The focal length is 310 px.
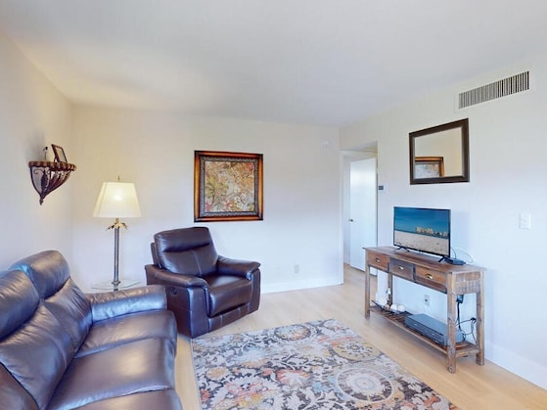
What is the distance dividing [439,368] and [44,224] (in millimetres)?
3518

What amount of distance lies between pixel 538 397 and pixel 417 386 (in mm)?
782

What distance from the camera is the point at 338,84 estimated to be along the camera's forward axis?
2864mm

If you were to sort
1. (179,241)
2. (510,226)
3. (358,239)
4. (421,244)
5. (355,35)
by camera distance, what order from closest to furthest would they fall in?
(355,35) < (510,226) < (421,244) < (179,241) < (358,239)

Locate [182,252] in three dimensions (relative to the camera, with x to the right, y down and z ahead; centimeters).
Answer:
(-100, 52, 348)

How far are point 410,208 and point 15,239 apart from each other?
3.28 meters

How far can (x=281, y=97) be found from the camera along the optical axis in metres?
3.25

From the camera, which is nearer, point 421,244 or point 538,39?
point 538,39

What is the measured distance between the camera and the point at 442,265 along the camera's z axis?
2.59 meters

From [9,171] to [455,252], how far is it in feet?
11.8

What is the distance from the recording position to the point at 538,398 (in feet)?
6.87

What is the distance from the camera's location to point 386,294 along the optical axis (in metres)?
3.74

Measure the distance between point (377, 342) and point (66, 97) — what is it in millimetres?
4001

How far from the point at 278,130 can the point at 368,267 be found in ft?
7.41

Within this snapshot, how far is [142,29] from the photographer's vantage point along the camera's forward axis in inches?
75.8

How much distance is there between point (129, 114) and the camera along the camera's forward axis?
3814mm

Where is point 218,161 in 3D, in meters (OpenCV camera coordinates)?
(-0.73, -0.58, 4.15)

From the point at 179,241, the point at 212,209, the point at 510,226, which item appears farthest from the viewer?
the point at 212,209

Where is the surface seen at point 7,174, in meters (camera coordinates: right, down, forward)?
(-1.78, -0.21, 2.12)

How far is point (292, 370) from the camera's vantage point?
2437mm

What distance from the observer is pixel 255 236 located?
4.37 meters

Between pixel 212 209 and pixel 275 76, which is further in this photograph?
pixel 212 209

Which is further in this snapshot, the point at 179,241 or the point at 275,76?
the point at 179,241
